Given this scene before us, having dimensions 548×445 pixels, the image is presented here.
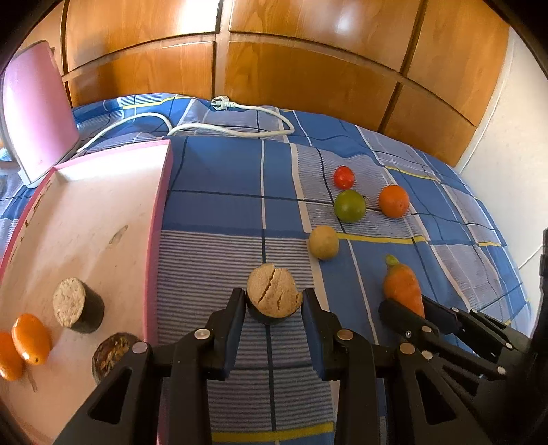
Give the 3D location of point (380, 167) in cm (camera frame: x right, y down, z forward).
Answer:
(17.5, -11.4, 29.4)

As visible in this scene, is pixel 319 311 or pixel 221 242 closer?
pixel 319 311

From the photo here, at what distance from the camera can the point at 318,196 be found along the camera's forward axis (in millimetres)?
225

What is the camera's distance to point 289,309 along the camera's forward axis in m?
0.109

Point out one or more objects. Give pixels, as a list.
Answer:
- pink tray (156,239)

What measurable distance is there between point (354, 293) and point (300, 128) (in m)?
0.286

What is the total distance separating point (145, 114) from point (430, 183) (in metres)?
0.549

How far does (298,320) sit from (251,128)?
0.274 meters

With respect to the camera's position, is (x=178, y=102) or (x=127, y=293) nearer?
(x=127, y=293)

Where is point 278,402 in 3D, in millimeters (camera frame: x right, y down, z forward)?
(4, 98, 98)

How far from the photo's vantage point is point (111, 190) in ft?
0.574

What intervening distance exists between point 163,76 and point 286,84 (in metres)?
0.249

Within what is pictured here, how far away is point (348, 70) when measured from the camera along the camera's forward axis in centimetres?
30.5

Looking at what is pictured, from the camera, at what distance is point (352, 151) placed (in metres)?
0.292

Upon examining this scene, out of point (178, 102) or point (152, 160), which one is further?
point (178, 102)

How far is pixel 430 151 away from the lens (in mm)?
453

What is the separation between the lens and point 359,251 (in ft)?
0.603

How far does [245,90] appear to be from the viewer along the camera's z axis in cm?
33.9
